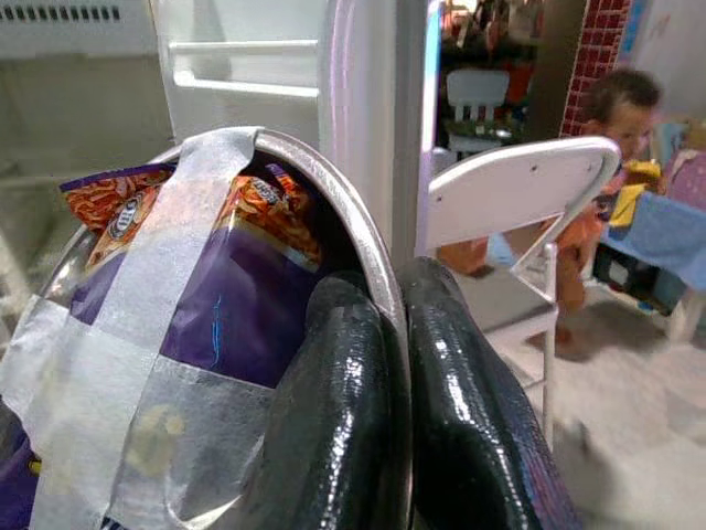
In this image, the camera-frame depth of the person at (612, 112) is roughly 40 inches.
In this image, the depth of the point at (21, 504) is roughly 5 inches.
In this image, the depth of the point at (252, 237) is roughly 4 inches.
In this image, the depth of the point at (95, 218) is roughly 6 inches.
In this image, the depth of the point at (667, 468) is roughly 36 inches.
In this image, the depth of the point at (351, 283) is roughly 4 inches.
